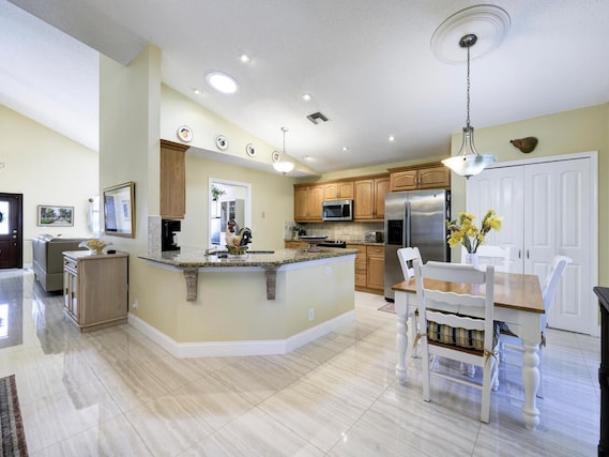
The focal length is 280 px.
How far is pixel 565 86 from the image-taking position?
108 inches

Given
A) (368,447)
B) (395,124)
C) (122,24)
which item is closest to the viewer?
(368,447)

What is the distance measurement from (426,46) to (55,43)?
15.9ft

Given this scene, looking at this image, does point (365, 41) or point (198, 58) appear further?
point (198, 58)

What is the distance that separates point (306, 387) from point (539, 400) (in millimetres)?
1679

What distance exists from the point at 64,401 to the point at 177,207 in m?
2.23

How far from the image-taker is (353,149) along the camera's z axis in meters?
4.84

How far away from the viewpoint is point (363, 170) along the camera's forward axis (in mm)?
5633

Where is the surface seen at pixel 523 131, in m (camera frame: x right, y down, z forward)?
(2.71, -1.20, 3.35)

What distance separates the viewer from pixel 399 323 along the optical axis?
85.8 inches

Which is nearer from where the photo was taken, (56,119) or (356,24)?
(356,24)

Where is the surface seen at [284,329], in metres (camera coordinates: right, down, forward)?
(-0.19, 0.97, 2.68)

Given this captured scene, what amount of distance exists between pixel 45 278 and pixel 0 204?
4.31 metres

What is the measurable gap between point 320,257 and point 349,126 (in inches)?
88.3

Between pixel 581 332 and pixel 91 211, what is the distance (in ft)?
36.1

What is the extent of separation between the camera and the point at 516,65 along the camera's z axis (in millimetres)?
2573

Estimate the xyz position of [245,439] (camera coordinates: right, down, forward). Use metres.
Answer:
(-0.34, 1.22, 1.61)

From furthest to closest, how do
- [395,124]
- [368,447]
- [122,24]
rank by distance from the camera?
[395,124]
[122,24]
[368,447]

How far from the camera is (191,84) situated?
12.0ft

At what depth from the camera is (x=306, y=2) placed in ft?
7.50

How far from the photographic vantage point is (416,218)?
14.1 feet

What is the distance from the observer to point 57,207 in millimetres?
7831
